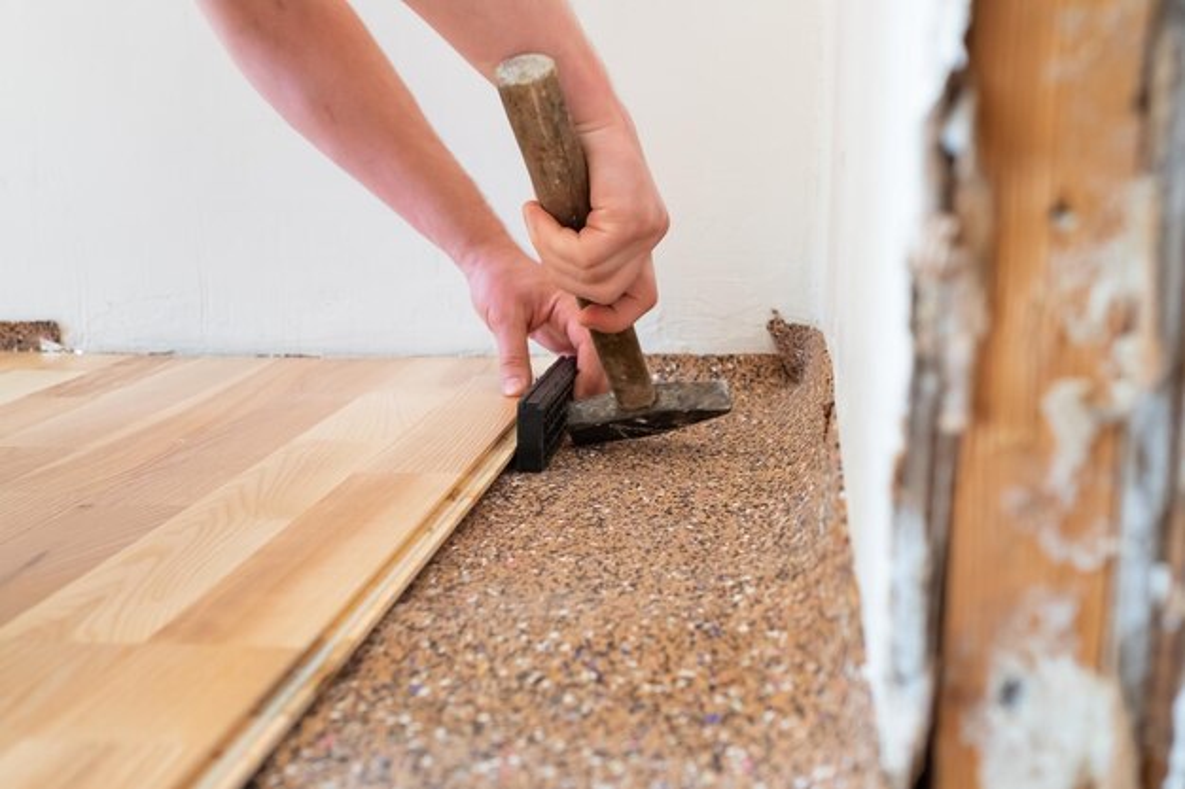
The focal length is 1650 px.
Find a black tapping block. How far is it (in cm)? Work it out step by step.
Pixel: (544, 415)
Edges: (525, 470), (565, 356)
Size in pixels = sqrt((565 - 525)**2 + (470 - 356)**2) = 121 px
Actual size ~ 8.3 cm
Depth = focal length * actual size / size in pixels = 1650 * 8.3 / 121 = 113.2 cm
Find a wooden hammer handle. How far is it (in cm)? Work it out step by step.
Pixel: (566, 195)
Edges: (521, 55), (638, 407)
Size in pixels = sqrt((638 - 521)**2 + (407 - 55)**2) = 371 px
Actual size ~ 22.3 cm
Depth = focal length * actual size / size in pixels = 1650 * 22.3 / 371 = 99.2 cm
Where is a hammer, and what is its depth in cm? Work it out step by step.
Pixel: (572, 212)
Edges: (519, 57), (640, 436)
Size in pixels = sqrt((640 - 519)**2 + (436 - 57)**2) = 398 px
Actual size ~ 24.6 cm
Depth = focal length * actual size / size in pixels = 1650 * 24.6 / 398 = 102.0 cm
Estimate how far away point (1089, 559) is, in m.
0.67
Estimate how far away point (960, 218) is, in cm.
65.3
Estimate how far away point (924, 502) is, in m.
0.67
